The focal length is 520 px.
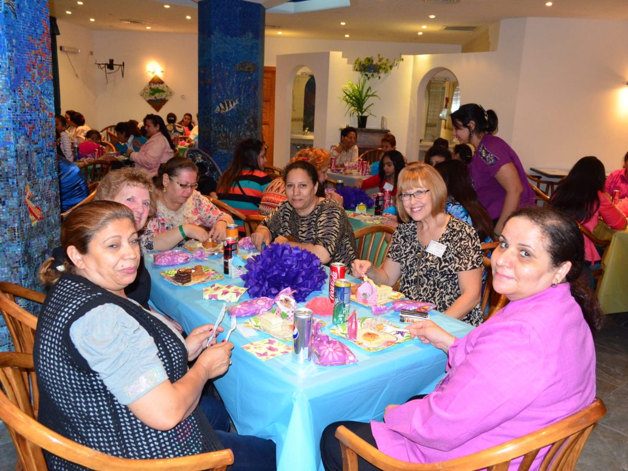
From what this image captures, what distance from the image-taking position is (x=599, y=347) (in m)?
4.04

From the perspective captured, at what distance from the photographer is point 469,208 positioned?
11.6 ft

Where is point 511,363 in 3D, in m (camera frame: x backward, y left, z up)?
(-1.38, -0.53, -0.34)

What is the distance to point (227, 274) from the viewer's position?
111 inches

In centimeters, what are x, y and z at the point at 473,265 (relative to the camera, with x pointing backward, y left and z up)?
(-257, -79, -15)

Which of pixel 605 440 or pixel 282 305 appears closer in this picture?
pixel 282 305

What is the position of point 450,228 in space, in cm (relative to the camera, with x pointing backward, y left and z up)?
(-266, -70, 3)

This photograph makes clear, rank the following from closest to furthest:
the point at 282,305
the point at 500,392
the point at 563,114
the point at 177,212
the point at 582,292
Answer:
the point at 500,392, the point at 582,292, the point at 282,305, the point at 177,212, the point at 563,114

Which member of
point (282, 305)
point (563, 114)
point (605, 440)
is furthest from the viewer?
point (563, 114)

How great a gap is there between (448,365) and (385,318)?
44cm

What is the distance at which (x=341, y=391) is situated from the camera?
5.83 feet

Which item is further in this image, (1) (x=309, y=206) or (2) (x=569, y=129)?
(2) (x=569, y=129)

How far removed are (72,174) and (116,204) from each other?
2.72 m

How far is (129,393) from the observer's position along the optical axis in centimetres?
137

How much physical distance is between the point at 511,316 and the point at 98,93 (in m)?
14.1

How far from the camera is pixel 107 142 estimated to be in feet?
31.3

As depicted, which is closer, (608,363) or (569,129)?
(608,363)

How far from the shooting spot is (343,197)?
5080mm

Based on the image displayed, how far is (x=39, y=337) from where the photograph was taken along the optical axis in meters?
1.43

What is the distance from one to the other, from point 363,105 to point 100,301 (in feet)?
32.9

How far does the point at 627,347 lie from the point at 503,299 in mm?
2044

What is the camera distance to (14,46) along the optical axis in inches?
95.3

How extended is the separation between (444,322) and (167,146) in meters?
5.55
